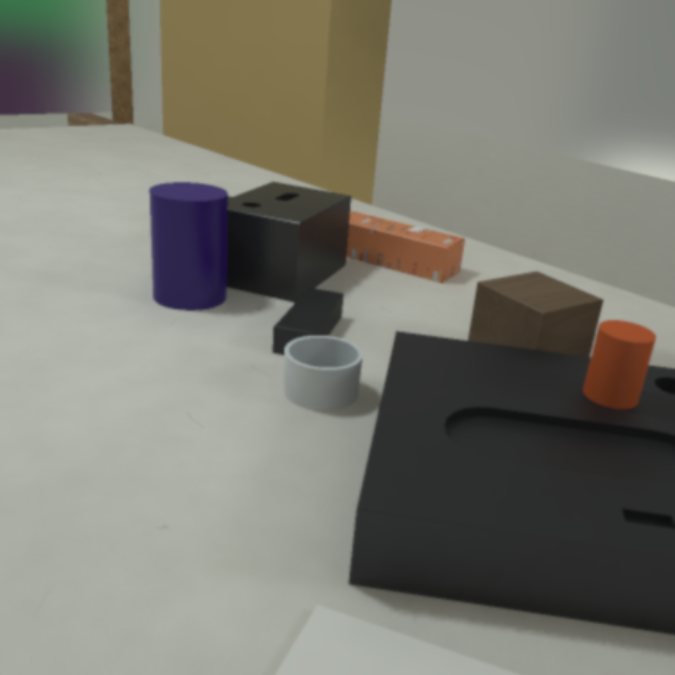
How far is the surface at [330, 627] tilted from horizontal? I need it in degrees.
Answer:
0°
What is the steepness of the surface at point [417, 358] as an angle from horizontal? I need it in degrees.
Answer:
0°
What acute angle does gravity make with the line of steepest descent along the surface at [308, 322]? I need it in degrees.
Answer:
89°
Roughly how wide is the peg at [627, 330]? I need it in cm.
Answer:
2.5 centimetres
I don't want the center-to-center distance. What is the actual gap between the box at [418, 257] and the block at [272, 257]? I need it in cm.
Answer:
1.8 centimetres
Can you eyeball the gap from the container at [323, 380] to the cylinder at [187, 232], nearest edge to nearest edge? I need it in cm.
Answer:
10.6 centimetres
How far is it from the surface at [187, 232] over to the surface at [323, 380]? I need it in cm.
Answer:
14.9 centimetres
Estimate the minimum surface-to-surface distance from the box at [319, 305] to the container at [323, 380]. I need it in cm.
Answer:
1.7 centimetres
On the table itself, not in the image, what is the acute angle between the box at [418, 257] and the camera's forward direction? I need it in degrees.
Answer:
60°
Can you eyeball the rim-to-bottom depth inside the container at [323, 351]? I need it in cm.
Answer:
1.9 centimetres
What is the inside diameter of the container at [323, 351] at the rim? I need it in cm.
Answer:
3.6 centimetres
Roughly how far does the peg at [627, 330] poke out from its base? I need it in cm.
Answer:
3.3 centimetres
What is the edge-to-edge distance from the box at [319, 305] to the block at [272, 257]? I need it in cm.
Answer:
1.7 centimetres
